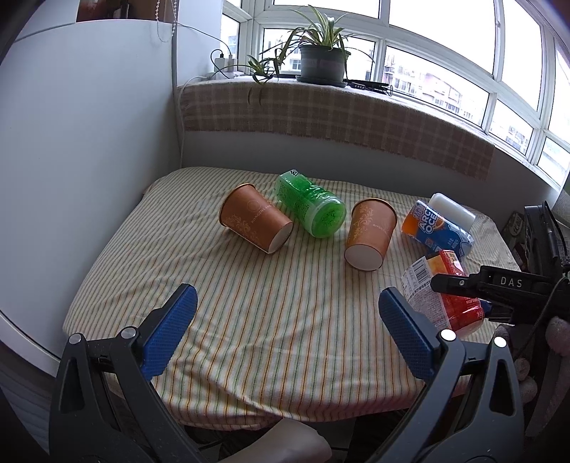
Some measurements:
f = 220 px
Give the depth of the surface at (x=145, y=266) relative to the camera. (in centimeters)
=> Approximately 24.9cm.
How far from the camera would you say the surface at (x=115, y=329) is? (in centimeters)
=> About 17.3cm from the camera.
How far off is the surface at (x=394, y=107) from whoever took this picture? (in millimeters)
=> About 420mm.
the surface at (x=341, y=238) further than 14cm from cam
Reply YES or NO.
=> YES
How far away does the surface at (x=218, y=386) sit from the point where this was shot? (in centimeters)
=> 15.4cm, roughly.
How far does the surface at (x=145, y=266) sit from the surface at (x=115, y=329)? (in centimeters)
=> That's roughly 9.9cm.
